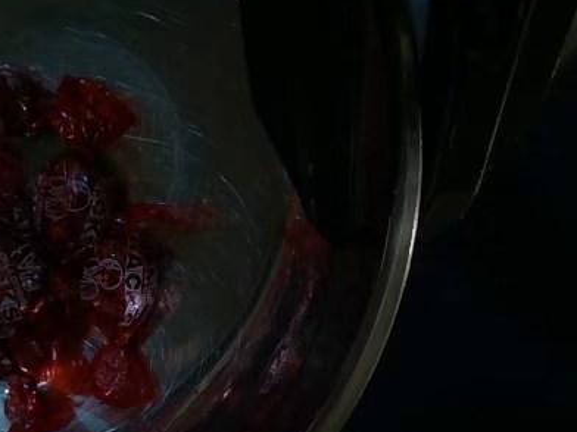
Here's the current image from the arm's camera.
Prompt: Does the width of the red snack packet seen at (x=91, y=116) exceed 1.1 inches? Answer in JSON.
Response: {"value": false}

